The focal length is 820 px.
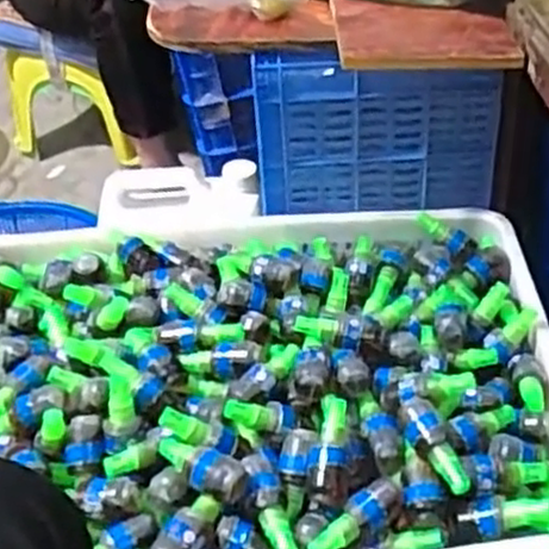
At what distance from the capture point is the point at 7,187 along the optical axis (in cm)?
158.6

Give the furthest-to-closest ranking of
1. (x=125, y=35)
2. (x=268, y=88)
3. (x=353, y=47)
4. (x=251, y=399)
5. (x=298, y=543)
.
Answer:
(x=125, y=35), (x=268, y=88), (x=353, y=47), (x=251, y=399), (x=298, y=543)

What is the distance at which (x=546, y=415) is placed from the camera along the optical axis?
691mm

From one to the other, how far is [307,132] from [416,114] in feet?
0.39

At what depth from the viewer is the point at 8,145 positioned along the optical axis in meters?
1.70

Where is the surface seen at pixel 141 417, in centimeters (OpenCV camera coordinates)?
(-10.4, 11.2, 68.5)

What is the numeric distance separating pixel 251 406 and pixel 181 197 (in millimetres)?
411

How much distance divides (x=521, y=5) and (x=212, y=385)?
0.47m

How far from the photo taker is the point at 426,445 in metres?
0.62

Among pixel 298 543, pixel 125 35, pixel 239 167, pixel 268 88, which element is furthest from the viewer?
pixel 125 35

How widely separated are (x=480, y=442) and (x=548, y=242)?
388 millimetres

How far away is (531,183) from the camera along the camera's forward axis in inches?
36.37

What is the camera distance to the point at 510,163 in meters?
0.91

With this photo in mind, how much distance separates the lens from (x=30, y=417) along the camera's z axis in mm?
704

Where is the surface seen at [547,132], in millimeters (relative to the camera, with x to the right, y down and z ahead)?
(296, -153, 862)

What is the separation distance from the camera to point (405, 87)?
839mm

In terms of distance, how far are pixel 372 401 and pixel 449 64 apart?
32.9 cm

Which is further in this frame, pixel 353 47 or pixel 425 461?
pixel 353 47

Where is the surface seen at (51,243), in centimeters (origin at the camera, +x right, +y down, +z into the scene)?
(-23.4, -3.4, 90.8)

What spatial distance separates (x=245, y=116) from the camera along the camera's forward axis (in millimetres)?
1253

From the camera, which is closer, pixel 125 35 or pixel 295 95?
pixel 295 95

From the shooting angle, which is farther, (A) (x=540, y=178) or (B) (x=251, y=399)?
(A) (x=540, y=178)

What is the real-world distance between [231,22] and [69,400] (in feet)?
1.40
